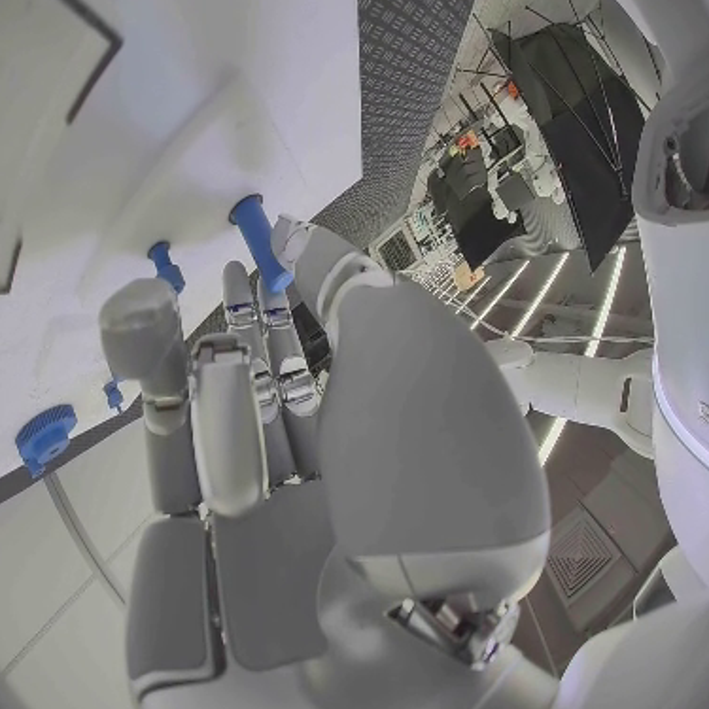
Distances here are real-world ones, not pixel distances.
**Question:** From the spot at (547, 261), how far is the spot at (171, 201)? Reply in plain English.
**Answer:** Around 406.9 centimetres.

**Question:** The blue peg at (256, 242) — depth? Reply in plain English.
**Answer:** It's 11.7 centimetres away.

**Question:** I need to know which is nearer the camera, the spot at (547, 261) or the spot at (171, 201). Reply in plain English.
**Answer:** Looks like the spot at (171, 201).

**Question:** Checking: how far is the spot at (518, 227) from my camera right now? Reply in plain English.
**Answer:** About 267.0 centimetres from the camera.

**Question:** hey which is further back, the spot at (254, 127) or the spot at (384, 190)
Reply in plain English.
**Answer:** The spot at (384, 190).

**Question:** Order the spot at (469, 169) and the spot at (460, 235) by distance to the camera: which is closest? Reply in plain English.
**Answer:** It's the spot at (469, 169).

